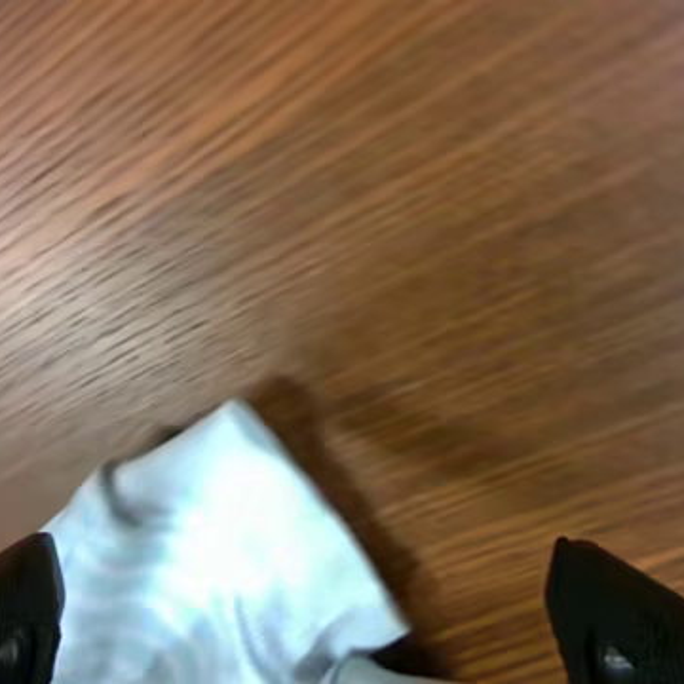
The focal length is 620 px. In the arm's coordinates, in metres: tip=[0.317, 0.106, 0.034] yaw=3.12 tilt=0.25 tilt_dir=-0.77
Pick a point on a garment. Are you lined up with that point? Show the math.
Garment: pixel (225, 589)
Going straight down, the gripper lands at: (356, 445)
Offset right in the picture ≈ -0.028 m
Offset up in the picture ≈ -0.034 m
Picture right, in the arm's axes = (cos(yaw), sin(yaw)) = (cos(3.12), sin(3.12)) = (-1.000, 0.022)
Picture up, in the arm's axes = (-sin(yaw), cos(yaw)) = (-0.022, -1.000)
Move = offset right × picture right + offset up × picture up = -0.028 × (-1.000, 0.022) + (-0.034) × (-0.022, -1.000) = (0.029, 0.033) m
New position = tip + move = (0.317, 0.106) + (0.029, 0.033) = (0.346, 0.139) m
Length of the move = √(0.029² + 0.033²) = 0.044 m
Lined up (within 0.02 m)? 0.044 ≥ 0.02, so no
